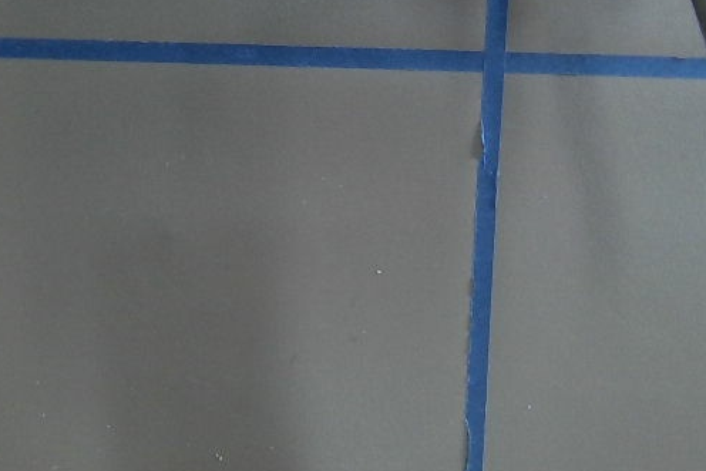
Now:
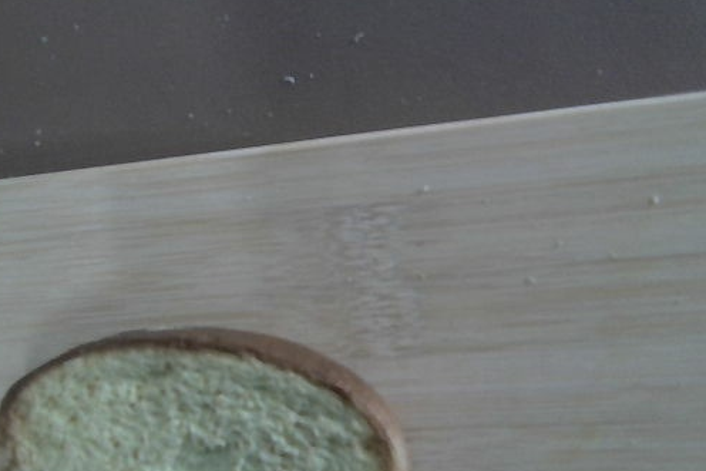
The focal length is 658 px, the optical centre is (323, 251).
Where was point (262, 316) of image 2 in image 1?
out of view
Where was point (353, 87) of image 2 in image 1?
out of view
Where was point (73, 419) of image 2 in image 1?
out of view
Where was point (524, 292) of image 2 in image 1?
out of view
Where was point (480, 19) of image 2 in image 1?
[121, 469]
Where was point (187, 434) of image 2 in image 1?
out of view
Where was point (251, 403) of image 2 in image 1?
out of view
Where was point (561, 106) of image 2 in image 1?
out of view
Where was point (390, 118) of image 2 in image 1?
out of view
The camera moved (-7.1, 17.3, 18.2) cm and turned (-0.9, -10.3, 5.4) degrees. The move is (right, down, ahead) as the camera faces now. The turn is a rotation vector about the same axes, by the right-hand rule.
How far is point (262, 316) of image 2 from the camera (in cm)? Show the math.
In image 1: out of view, so can't triangulate
Depth by eye ≈ 17.1 cm
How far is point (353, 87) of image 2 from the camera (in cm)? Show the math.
In image 1: out of view, so can't triangulate
Depth by eye ≈ 17.7 cm
